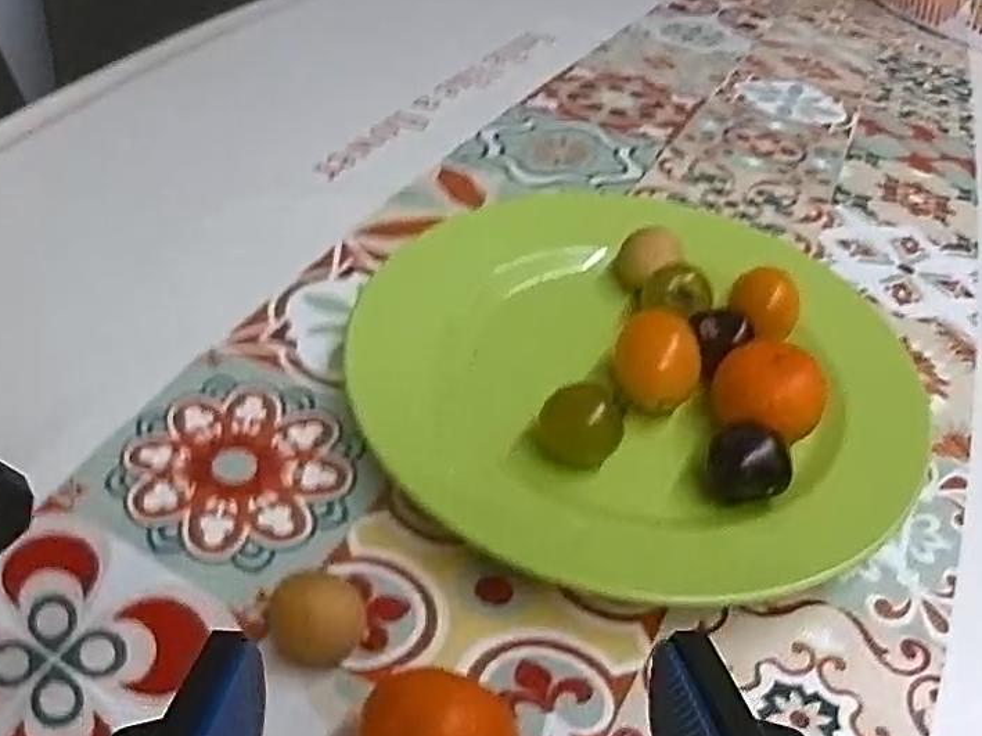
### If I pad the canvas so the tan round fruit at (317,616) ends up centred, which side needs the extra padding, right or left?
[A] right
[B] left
B

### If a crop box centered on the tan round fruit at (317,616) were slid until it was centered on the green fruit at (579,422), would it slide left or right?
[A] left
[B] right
B

